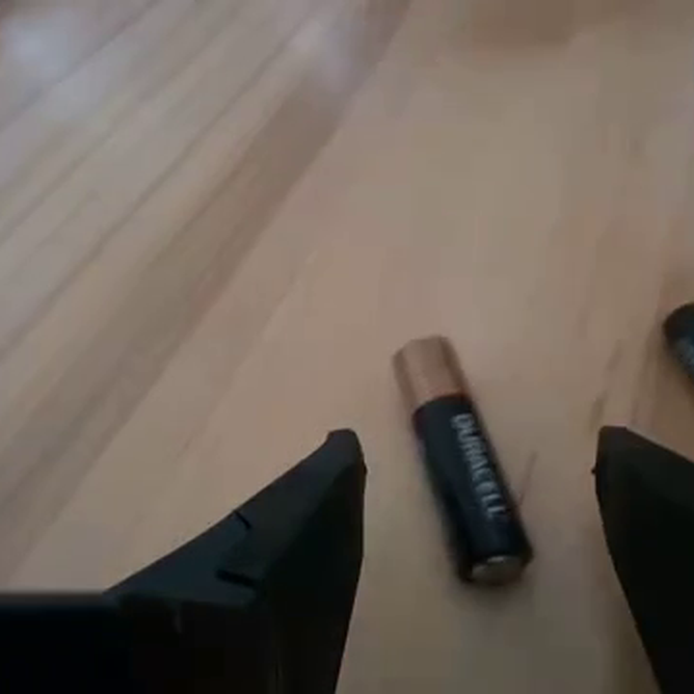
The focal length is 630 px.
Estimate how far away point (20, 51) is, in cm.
29.8
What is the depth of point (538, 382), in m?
0.14
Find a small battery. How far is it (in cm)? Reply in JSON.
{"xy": [490, 542], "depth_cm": 10.4}
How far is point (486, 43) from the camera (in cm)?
23.5
